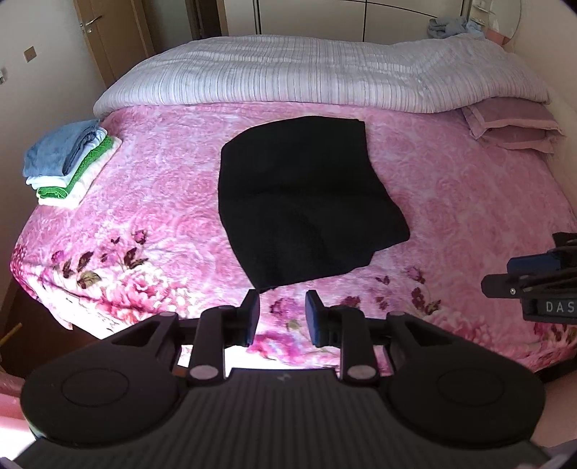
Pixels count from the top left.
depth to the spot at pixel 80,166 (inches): 24.2
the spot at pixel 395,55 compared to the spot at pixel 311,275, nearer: spot at pixel 311,275
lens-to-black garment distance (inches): 22.5
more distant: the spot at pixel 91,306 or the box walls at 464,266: Not found.
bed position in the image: 144,202
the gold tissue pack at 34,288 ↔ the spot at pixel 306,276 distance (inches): Gold tissue pack not visible.
